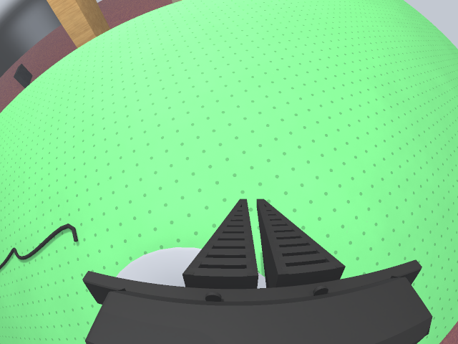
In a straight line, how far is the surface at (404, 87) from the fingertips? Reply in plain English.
27.0 cm.

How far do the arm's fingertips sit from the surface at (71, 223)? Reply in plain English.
The surface at (71, 223) is 18.1 cm away.

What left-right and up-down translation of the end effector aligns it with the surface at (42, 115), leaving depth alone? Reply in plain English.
Move the gripper 30.8 cm left and 6.8 cm up.

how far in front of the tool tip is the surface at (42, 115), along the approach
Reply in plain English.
Around 11.9 cm forward.

